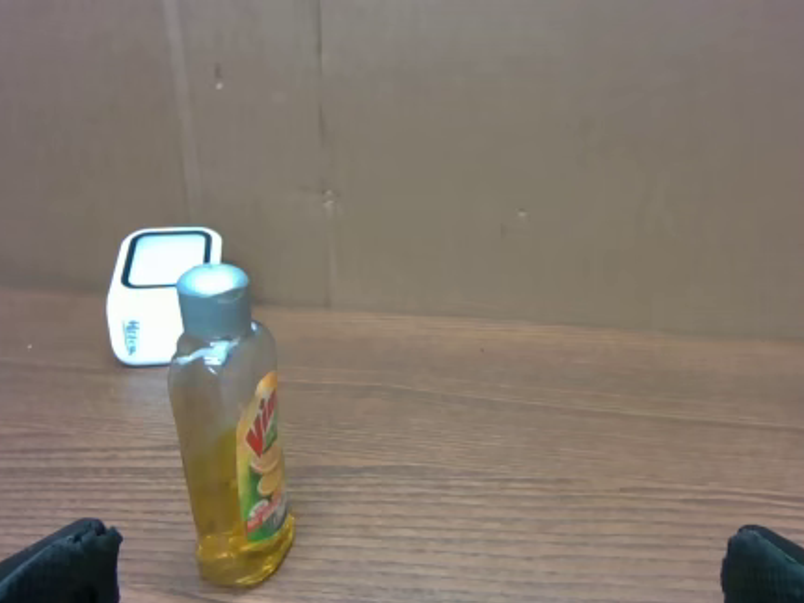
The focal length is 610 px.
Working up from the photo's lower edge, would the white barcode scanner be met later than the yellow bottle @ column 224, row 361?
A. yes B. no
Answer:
A.
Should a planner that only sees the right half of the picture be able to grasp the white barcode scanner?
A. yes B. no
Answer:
B.
